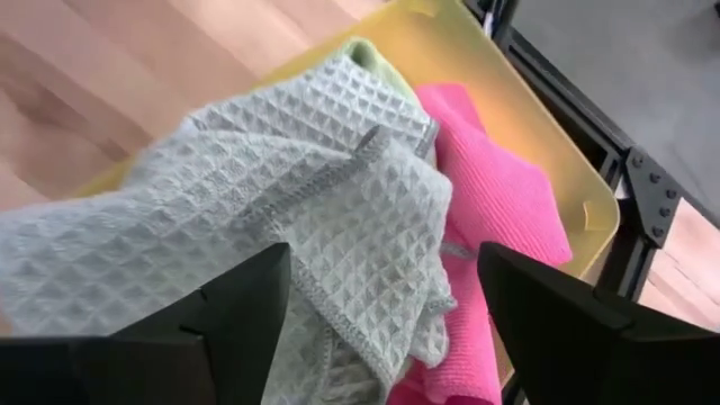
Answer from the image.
(1) Work out how much the end effector should move sideways and vertically to point at the grey cloth seen at (273, 170). I need it in inches.
Solution: left: 1.6 inches, up: 0.8 inches
(2) What's the depth of the pink cloth seen at (503, 209) in this frame in inches?
Solution: 6.5 inches
(3) I need to line up with the pink cloth seen at (503, 209). How far sideways in inches?
Solution: right: 2.2 inches
(4) How far is it, along the gripper's heading, from the fingertips to the grey cloth seen at (273, 170) in inches?
Solution: 1.1 inches
